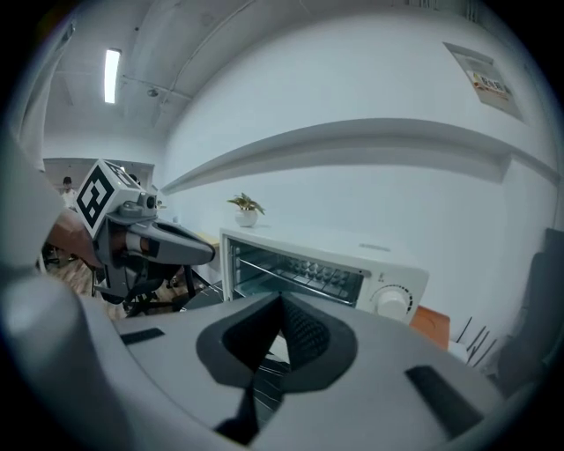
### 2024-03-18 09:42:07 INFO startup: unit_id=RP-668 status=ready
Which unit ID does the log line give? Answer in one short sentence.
The unit ID is RP-668.

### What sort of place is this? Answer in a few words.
An indoor room with white walls

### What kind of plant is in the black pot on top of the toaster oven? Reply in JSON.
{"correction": "The pot is white, not black", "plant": "a small leafy plant"}

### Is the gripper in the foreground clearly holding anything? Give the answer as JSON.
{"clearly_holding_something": false}

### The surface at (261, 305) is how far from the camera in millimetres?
82

